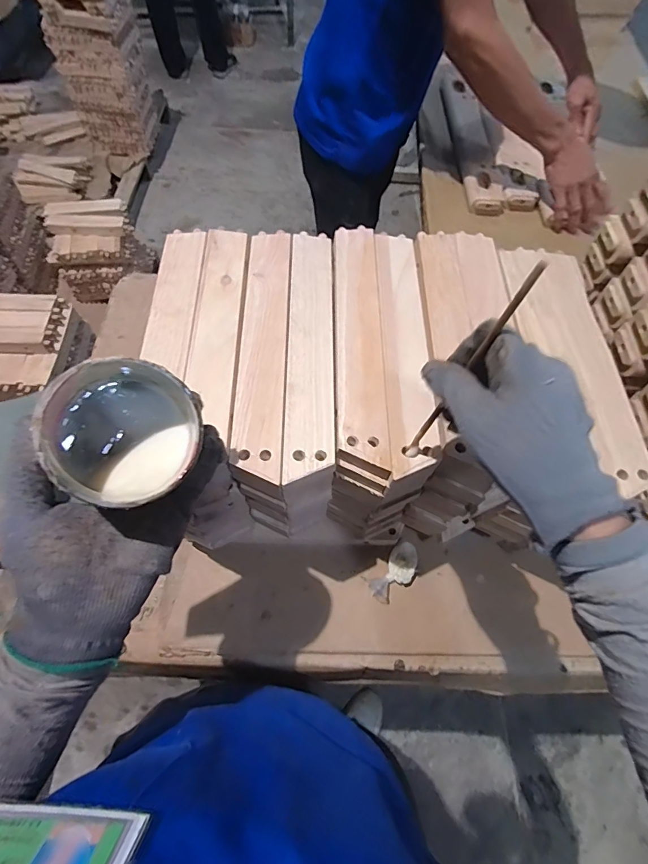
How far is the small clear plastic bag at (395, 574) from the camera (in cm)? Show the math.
Endpoints: (415, 547), (378, 601)
Actual size ≈ 8.2 cm
Apparent size = √((415 − 378)² + (601 − 547)²) = 65 px
Focal length ≈ 430 px
Depth = focal length × actual size / apparent size = 430 × 8.2 / 65 = 54.2 cm
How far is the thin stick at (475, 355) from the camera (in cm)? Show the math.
Endpoints: (546, 261), (407, 456)
Actual size ≈ 15.8 cm
Apparent size = √((546 − 407)² + (456 − 261)²) = 239 px
Depth = focal length × actual size / apparent size = 430 × 15.8 / 239 = 28.4 cm
